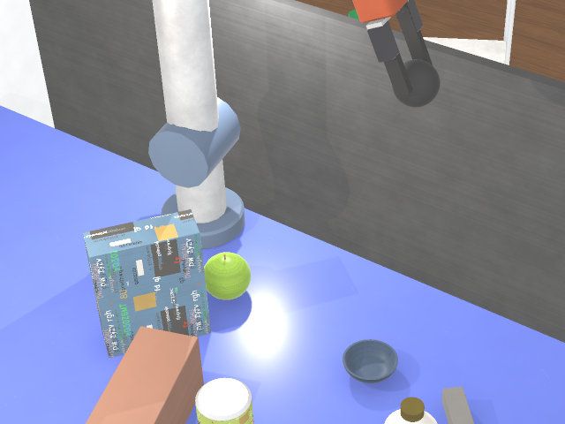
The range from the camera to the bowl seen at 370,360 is 1.65 meters.
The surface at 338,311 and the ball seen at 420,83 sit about 0.40 meters from each other.
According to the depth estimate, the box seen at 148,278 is 1.61 meters from the camera.
